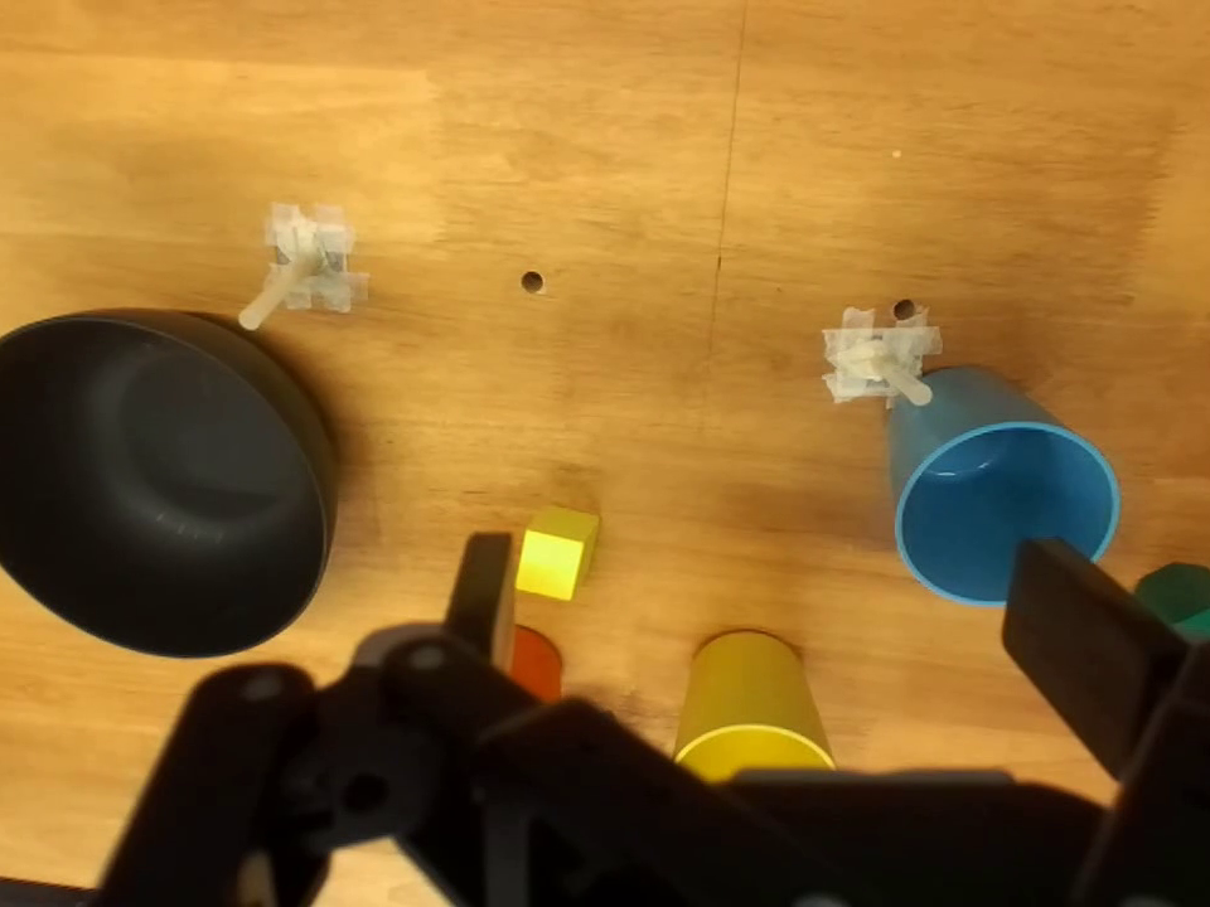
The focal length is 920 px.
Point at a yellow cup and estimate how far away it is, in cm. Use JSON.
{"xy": [750, 719], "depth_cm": 39.6}
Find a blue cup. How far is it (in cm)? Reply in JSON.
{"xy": [1002, 480], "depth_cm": 40.2}
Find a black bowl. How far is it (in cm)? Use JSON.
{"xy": [140, 451], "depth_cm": 46.7}
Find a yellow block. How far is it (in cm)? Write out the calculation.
Pixel: (560, 537)
Edges: (546, 594), (566, 509)
Size in pixels = √((566 − 546)² + (594 − 509)²) = 87 px
Physical size ≈ 4.2 cm
Depth = focal length × physical size / size in pixels = 920 × 4.2 / 87 = 44.4 cm
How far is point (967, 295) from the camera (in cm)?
38.5
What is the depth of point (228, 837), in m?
0.09
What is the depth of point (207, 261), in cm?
42.0
